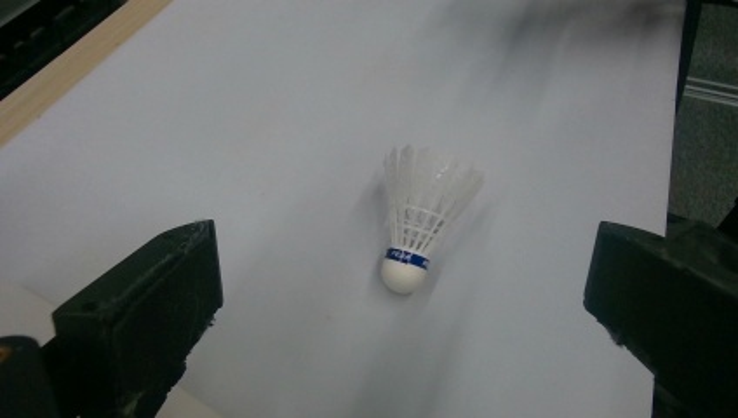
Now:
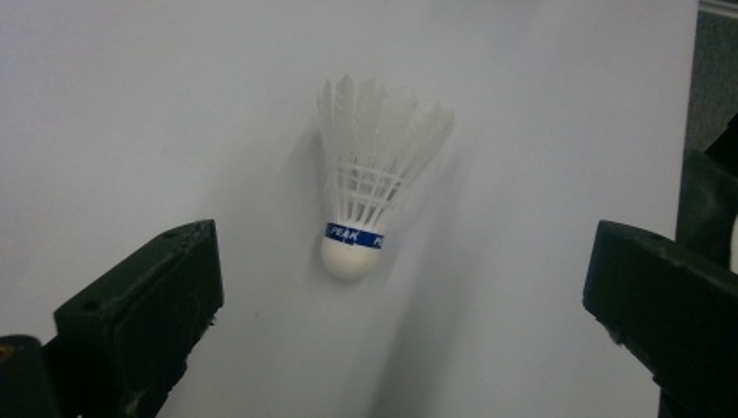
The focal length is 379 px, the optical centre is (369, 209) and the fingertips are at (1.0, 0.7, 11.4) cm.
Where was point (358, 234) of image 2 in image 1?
[411, 256]
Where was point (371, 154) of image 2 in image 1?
[423, 198]
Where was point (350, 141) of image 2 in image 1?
[408, 189]
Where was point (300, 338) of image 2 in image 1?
[360, 338]
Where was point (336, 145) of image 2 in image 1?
[398, 192]
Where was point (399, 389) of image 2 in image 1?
[433, 388]
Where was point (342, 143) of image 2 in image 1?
[402, 190]
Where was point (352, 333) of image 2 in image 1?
[402, 337]
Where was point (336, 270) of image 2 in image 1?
[392, 284]
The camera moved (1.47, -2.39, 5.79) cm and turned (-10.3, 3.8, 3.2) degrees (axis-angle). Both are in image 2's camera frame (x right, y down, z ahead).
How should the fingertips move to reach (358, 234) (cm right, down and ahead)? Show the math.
Match in image 1: (411, 256)
Lens distortion: small
Without the rotation = (411, 256) rotated by (10.3, -3.8, -3.2) degrees = (386, 186)
Parallax in y = 186 - 234 = -48 px
Pixels from centre = 186 - 209 = -23 px
Depth = (focal length × move down - pixels from centre × move ahead) / parallax = (379 × (-2.39) - (-23) × 5.79) / (-48) = (-905.81 - (-133.17)) / (-48) = -772.64 / (-48) = 16.1 cm
Right of the camera = (x - centre x) × depth / focal length = (358 - 369) × 16.1 / 379 = -0.5 cm
Down from the camera = (y - centre y) × depth / focal length = (234 - 209) × 16.1 / 379 = 1.1 cm
From the fingertips = (right, down, depth) - fingertips = (-0.5, 1.1, 16.1) - (1.0, 0.7, 11.4) = (-1.5, 0.4, 4.7) cm
Between the fingers? no
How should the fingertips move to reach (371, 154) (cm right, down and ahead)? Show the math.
Match in image 1: (423, 198)
Lens distortion: small
Without the rotation = (423, 198) rotated by (10.3, -3.8, -3.2) degrees = (396, 127)
Parallax in y = 127 - 154 = -27 px
Pixels from centre = 127 - 209 = -82 px
Depth = (focal length × move down - pixels from centre × move ahead) / parallax = (379 × (-2.39) - (-82) × 5.79) / (-27) = (-905.81 - (-474.78)) / (-27) = -431.03 / (-27) = 16.0 cm
Right of the camera = (x - centre x) × depth / focal length = (371 - 369) × 16.0 / 379 = 0.1 cm
Down from the camera = (y - centre y) × depth / focal length = (154 - 209) × 16.0 / 379 = -2.3 cm
From the fingertips = (right, down, depth) - fingertips = (0.1, -2.3, 16.0) - (1.0, 0.7, 11.4) = (-0.9, -3.0, 4.6) cm
Between the fingers? no
